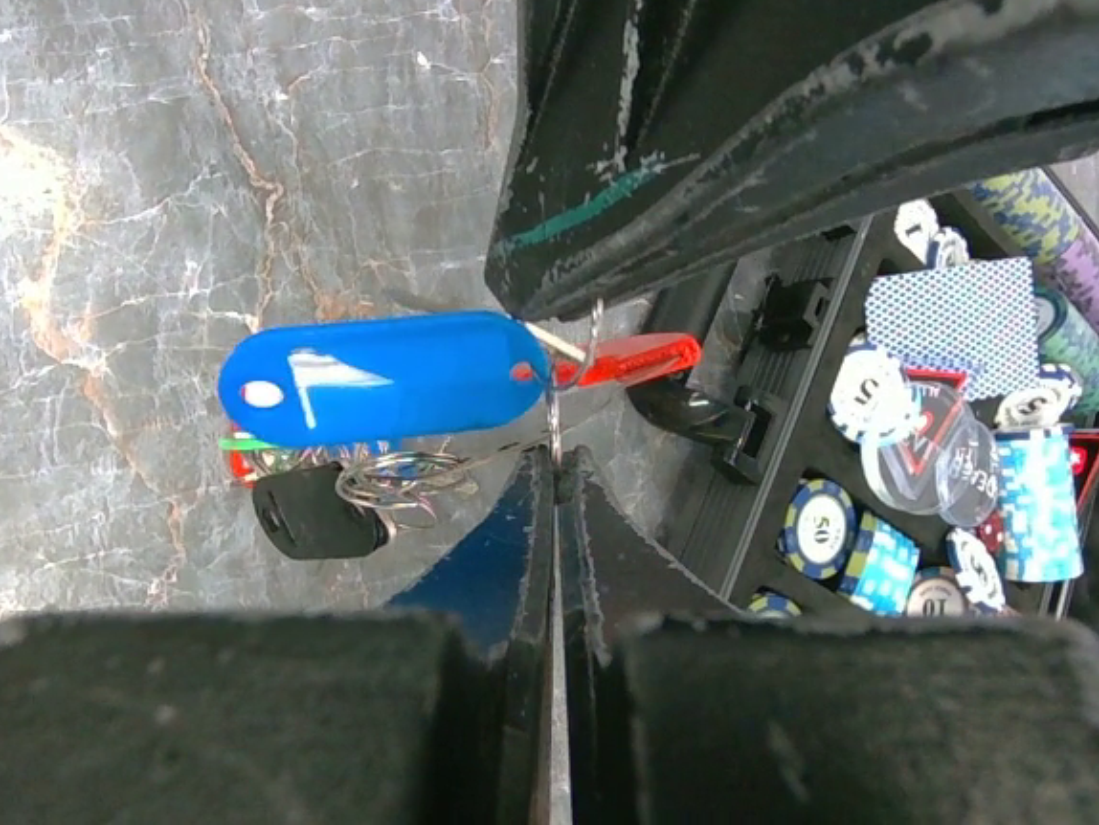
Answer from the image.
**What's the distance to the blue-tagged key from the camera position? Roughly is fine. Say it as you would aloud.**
twelve centimetres

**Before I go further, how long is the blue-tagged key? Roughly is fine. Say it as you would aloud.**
five centimetres

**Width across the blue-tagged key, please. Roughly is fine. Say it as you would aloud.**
two centimetres

